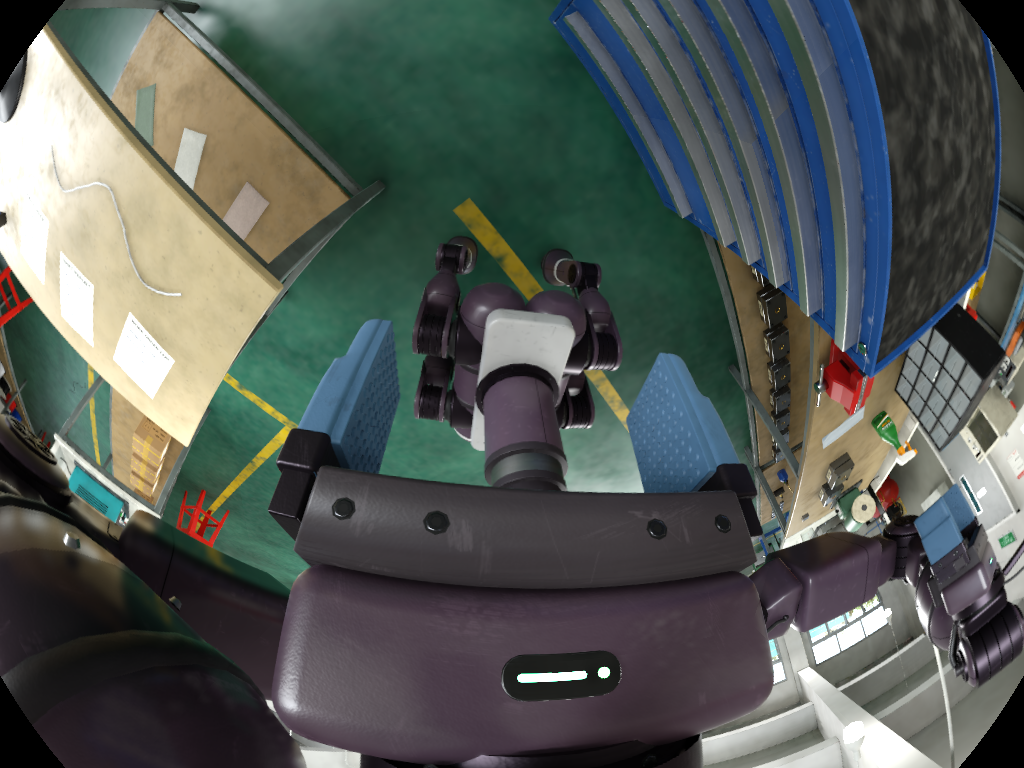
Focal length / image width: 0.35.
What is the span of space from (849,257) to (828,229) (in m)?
0.07

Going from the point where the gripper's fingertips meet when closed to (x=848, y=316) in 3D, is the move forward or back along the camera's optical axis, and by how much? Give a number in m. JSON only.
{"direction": "forward", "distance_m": 0.186}

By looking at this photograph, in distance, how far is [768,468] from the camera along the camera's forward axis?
208.0 cm

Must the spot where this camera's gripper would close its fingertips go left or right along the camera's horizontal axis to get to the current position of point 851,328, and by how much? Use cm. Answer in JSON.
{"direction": "right", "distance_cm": 47.1}

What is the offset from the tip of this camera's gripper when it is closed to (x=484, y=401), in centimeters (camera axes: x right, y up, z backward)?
(-6.6, -4.2, -65.6)

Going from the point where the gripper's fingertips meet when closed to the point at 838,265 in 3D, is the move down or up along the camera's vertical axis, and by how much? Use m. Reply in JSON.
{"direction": "up", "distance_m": 0.142}

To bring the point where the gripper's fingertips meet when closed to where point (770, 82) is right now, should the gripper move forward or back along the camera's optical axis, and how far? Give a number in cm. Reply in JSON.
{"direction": "forward", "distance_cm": 8.0}

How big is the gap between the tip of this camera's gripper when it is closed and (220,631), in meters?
0.28

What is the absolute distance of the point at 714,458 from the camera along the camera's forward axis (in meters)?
0.09

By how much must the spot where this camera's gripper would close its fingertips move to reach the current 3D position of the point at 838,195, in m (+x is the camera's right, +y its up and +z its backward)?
(0.337, 0.194, -0.089)

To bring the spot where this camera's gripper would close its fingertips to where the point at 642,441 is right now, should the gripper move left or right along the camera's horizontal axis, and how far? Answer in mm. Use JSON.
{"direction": "right", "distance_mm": 45}

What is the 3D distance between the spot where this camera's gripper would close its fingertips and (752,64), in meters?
0.42

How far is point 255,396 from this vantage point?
1.54m

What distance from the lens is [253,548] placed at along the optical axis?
3083 millimetres

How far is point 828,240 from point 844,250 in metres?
0.08

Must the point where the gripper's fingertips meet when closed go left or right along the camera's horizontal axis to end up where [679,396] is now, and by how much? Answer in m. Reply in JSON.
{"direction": "right", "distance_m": 0.050}

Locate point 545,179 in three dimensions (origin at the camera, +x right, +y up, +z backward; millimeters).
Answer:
(109, 665, -1020)

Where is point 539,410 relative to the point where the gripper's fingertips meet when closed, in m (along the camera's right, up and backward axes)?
(0.050, -0.055, -0.564)

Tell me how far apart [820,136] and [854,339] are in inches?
12.15

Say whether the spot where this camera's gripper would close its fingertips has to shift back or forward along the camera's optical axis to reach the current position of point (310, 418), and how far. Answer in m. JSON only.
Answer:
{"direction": "back", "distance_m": 0.053}
